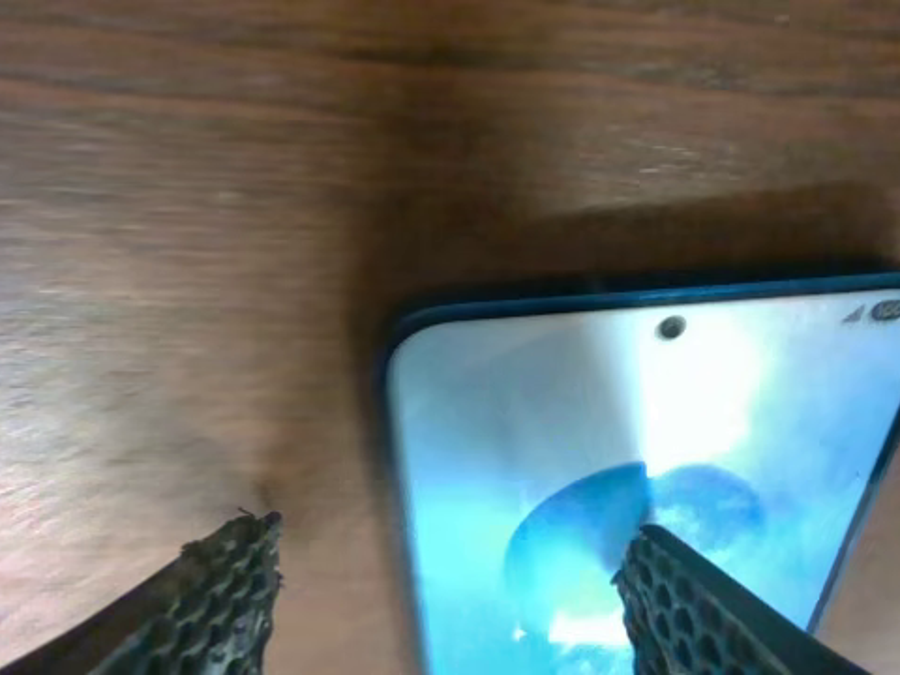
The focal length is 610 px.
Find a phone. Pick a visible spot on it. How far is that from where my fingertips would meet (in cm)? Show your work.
Where the fingertips would meet: at (454, 554), depth ≈ 9.5 cm
Phone: at (687, 409), depth ≈ 8.4 cm
Forward = object depth - fingertip depth = 8.4 - 9.5 = -1.1 cm
Right of the fingertips ≈ 3.2 cm
Down from the fingertips ≈ -2.4 cm
Distance = √(forward² + right² + down²) = √((-1.1)² + 3.2² + (-2.4)²) = 4.1 cm
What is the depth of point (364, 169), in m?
0.07
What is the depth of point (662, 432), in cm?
8.6
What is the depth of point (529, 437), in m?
0.09
